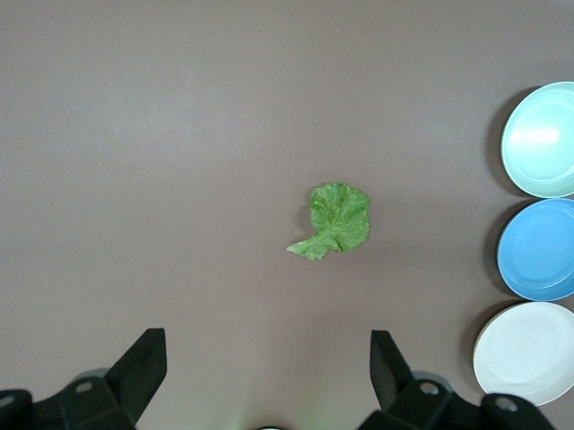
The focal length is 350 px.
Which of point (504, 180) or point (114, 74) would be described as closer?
point (114, 74)

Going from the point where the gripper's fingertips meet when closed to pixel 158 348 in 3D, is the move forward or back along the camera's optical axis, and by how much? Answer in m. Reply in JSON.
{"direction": "back", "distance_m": 0.020}

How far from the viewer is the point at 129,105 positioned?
59.4 cm

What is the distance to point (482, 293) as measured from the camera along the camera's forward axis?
0.676 m

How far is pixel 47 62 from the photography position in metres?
0.577

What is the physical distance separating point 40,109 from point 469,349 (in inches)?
36.07

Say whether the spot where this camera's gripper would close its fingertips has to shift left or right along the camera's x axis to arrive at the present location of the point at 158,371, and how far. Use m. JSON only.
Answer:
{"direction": "left", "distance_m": 0.044}

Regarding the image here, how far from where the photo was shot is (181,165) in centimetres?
61.5

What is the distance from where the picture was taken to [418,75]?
1.966 feet

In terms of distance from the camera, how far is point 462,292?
0.674m

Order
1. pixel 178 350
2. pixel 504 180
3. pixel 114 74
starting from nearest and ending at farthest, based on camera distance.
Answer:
1. pixel 114 74
2. pixel 504 180
3. pixel 178 350

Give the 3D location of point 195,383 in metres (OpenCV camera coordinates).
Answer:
(-0.188, 0.332, 0.693)

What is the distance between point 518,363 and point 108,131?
2.951 ft

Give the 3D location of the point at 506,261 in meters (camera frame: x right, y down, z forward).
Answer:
(0.407, 0.080, 0.648)

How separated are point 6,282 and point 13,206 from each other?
0.148m

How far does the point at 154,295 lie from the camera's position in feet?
2.154

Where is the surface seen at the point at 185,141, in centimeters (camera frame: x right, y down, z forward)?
(-18.3, -13.5, 60.7)

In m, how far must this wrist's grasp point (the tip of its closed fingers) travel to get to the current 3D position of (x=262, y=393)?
0.614

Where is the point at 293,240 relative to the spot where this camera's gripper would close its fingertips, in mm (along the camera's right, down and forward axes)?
(17, -22, 481)

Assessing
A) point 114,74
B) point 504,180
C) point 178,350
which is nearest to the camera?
point 114,74

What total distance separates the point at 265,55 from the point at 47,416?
590 millimetres

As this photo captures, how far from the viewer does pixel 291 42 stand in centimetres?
58.3

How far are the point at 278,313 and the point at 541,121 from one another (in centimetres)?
59.0

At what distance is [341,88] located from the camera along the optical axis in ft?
1.966

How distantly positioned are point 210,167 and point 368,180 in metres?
0.284

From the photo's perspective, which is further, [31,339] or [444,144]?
[31,339]
